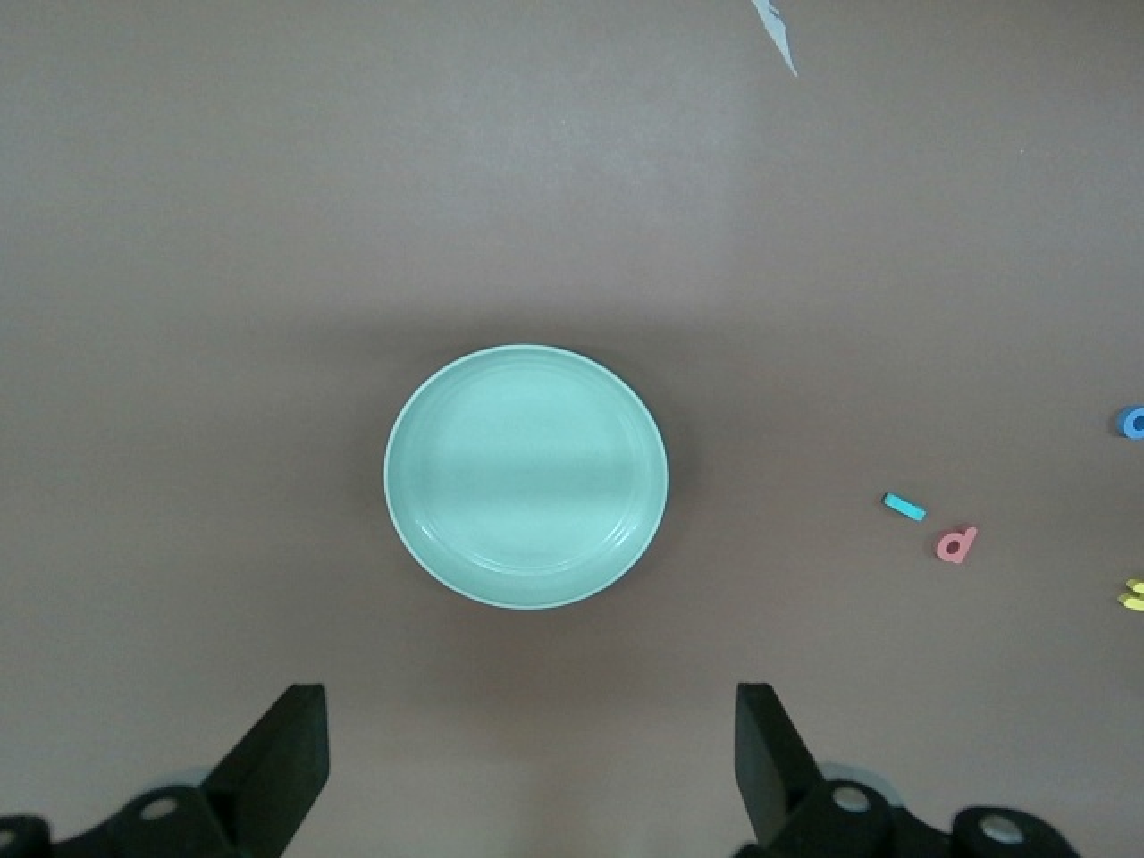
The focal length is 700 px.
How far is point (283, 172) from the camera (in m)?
0.449
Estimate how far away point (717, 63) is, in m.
0.440
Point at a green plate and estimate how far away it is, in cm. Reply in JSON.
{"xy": [526, 460], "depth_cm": 50.6}
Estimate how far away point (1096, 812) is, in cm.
61.9
